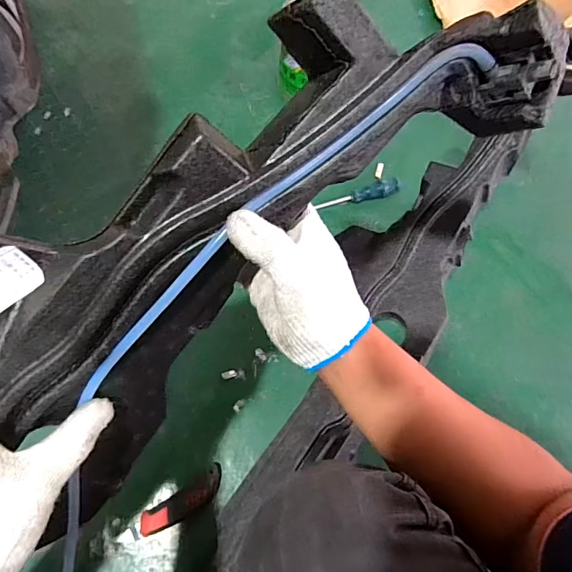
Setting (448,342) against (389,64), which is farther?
(448,342)

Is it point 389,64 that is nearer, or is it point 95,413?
point 389,64

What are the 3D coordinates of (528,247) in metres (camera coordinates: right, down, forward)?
(0.453, -0.073, 0.815)

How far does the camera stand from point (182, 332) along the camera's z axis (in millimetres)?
348

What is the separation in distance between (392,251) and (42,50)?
2.970ft

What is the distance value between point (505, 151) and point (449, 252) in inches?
6.44

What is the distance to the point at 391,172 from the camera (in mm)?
884

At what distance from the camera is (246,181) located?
299 millimetres

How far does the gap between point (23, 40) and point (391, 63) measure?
0.896 meters

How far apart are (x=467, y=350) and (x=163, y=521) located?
55.9 centimetres

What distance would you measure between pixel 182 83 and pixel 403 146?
48.8 cm

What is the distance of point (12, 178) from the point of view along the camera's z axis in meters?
0.628

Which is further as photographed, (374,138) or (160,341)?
(160,341)

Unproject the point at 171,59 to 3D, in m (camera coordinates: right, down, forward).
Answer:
(-0.257, -0.505, 0.936)

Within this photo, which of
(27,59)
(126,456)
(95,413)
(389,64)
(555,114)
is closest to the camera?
(389,64)

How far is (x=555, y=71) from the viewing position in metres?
0.276

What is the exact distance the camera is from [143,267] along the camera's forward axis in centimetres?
29.9

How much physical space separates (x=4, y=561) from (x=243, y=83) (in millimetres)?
890

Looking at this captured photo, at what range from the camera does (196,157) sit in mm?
283

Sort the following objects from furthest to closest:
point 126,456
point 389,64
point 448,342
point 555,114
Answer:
point 555,114, point 448,342, point 126,456, point 389,64

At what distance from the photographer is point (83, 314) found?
303 millimetres

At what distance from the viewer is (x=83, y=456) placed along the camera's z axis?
312mm

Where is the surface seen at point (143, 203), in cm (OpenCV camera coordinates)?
(-10.8, -6.2, 31.9)
